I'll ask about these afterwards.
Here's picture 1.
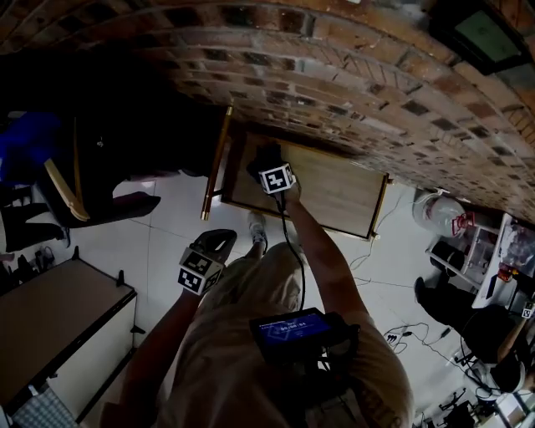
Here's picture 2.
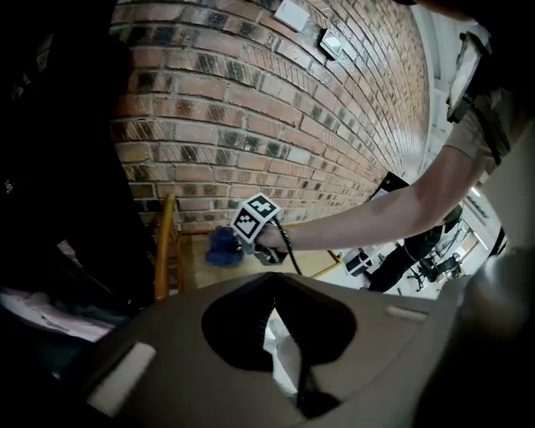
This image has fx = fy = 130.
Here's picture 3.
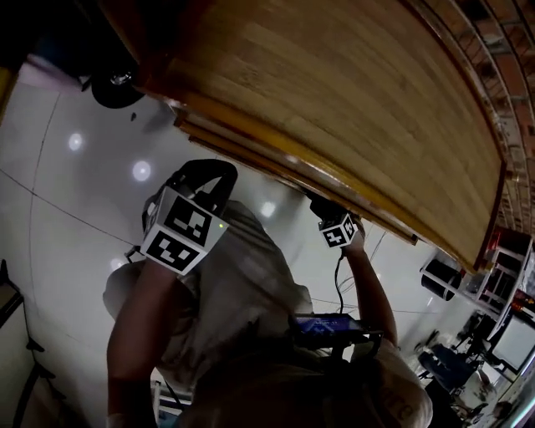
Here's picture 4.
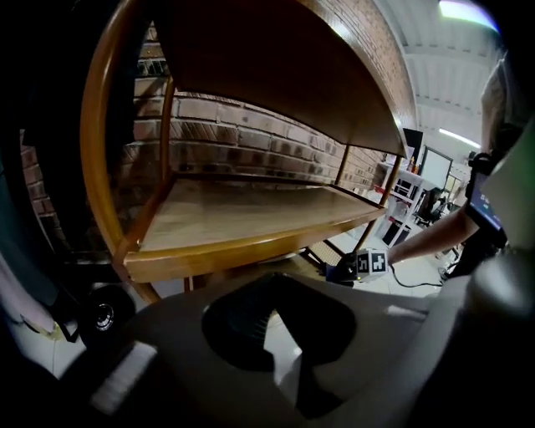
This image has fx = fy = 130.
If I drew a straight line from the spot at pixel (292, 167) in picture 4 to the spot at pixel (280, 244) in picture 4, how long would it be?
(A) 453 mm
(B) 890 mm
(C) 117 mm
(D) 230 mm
A
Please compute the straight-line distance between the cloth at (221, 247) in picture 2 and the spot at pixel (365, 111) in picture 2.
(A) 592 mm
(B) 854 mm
B
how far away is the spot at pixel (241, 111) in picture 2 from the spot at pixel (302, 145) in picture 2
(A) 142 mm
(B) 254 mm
B
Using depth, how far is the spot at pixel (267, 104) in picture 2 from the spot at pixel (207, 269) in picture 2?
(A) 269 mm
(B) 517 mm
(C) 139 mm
B
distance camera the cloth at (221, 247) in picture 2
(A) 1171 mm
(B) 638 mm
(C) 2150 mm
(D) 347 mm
D
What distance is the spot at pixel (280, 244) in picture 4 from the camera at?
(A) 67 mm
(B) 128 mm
B
